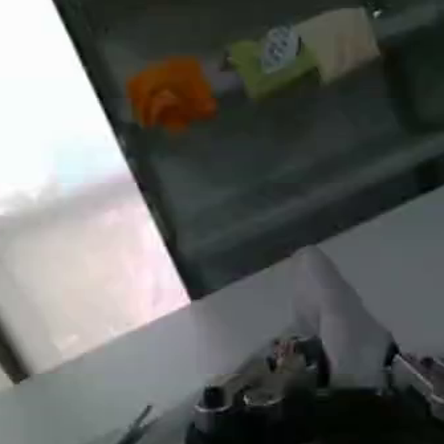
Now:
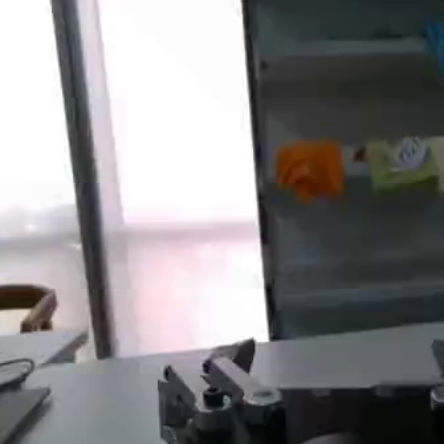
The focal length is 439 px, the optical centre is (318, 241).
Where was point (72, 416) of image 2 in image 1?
out of view
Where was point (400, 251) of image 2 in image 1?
[302, 159]
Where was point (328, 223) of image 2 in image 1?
[216, 151]
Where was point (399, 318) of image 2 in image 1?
[321, 228]
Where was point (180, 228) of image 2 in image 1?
[50, 206]
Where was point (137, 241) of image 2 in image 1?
[3, 237]
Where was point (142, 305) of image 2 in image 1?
[40, 304]
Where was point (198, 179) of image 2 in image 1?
[48, 144]
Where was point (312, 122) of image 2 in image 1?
[159, 39]
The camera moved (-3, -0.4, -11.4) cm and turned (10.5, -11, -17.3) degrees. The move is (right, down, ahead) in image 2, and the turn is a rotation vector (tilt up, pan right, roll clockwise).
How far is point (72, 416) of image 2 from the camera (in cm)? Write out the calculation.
Match in image 1: out of view, so can't triangulate
Estimated depth ≈ 48.7 cm
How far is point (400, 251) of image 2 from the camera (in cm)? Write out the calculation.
Match in image 1: (302, 159)
Lens distortion: small
With the camera's turn undone = (302, 159) rotated by (-10.5, 11, 17.3) degrees = (398, 250)
Disparity in x = 398 - 400 = -2 px, too small to triangulate
Estimated depth ≈ 163.9 cm
